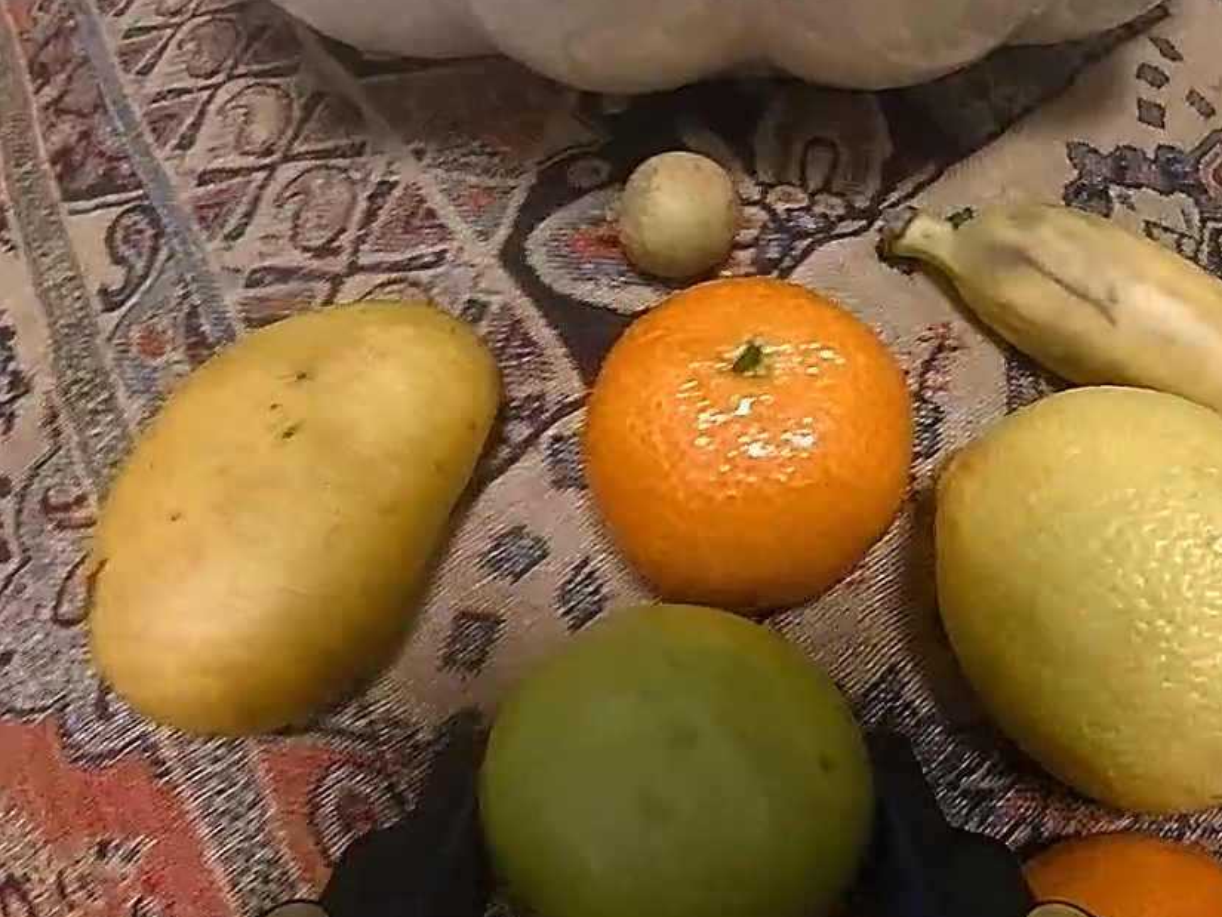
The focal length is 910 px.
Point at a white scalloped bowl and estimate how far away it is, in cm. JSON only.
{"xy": [625, 3], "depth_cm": 12.0}
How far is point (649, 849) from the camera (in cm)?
8.6
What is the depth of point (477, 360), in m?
0.137
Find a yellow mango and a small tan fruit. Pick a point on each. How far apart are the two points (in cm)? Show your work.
Yellow mango: at (285, 511), depth ≈ 11.2 cm
Small tan fruit: at (682, 212), depth ≈ 15.2 cm
Offset across the image ≈ 7.4 cm
Depth offset = 15.2 - 11.2 = 4.0 cm
Total distance = sqrt(offset across the image^2 + depth offset^2) = sqrt(7.4^2 + 4.0^2) = 8.4 cm
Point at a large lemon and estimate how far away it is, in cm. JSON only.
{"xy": [1142, 617], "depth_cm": 9.2}
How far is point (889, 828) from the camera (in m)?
0.095
